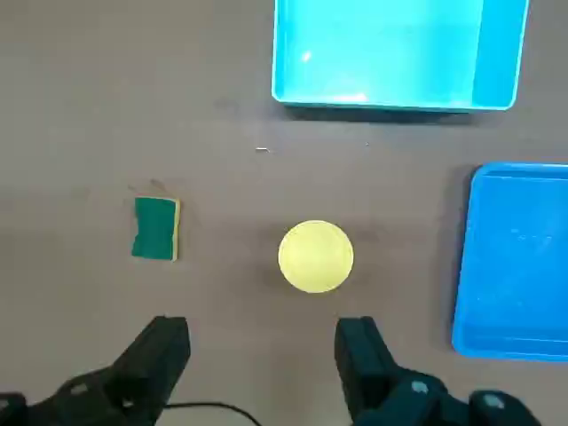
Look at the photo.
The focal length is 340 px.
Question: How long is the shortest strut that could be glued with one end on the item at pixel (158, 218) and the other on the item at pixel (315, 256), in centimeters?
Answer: 17.6cm

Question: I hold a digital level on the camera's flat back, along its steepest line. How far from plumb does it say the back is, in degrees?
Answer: 81 deg

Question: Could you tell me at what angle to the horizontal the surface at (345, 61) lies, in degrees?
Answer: 0 deg

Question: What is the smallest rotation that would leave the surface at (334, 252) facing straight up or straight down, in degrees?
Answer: 5 deg

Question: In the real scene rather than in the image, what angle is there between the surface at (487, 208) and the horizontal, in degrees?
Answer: 1 deg

